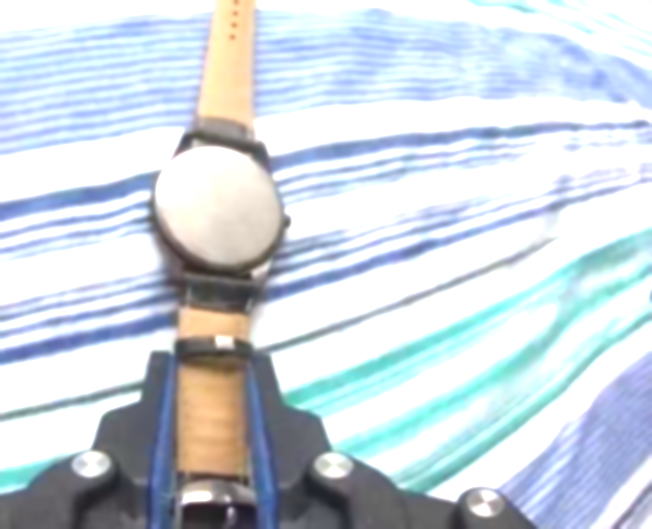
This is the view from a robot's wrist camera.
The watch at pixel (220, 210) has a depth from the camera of 12.9cm.
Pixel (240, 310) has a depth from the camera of 12.8cm.
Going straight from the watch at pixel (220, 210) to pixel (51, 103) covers 6.4cm.
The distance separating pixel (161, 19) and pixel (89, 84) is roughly 4.1cm.
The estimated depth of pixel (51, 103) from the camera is 12.8cm.
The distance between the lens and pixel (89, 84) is 13.6cm.
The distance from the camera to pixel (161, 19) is 15.6cm.
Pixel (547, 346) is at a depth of 18.8cm.
